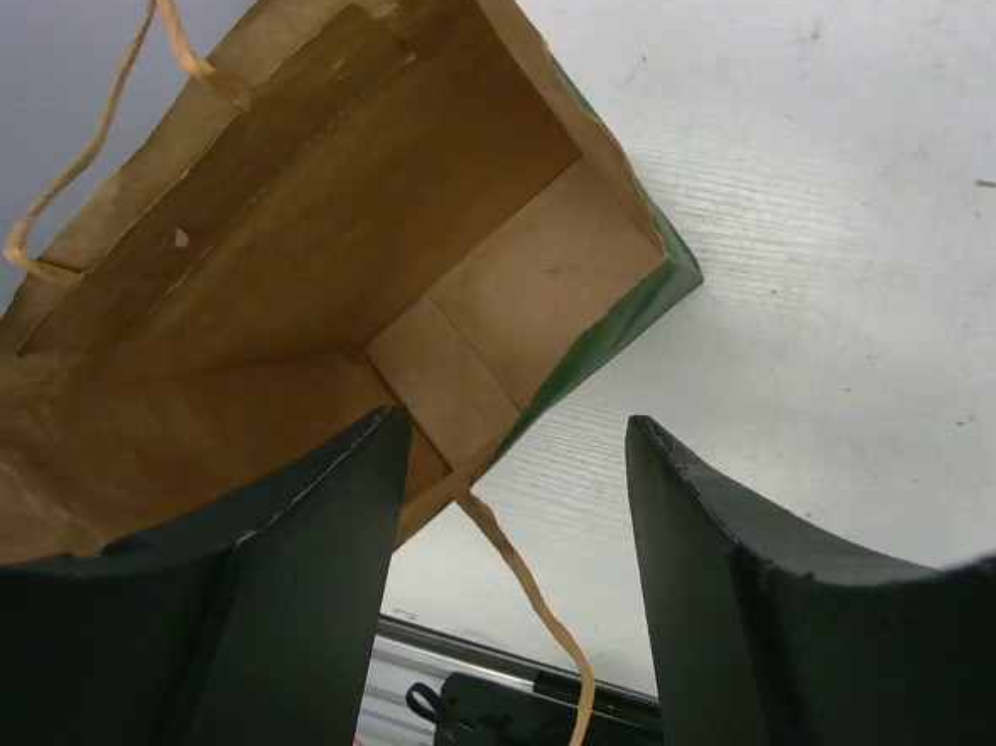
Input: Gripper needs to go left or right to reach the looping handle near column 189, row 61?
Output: left
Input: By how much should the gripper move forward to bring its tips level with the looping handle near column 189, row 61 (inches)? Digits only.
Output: 3
